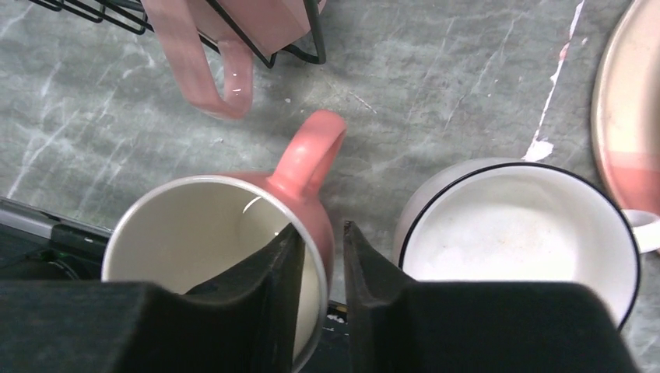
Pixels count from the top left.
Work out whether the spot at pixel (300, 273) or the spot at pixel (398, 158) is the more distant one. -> spot at pixel (398, 158)
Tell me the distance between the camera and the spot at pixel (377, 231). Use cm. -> 21
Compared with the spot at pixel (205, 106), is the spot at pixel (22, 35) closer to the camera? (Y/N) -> N
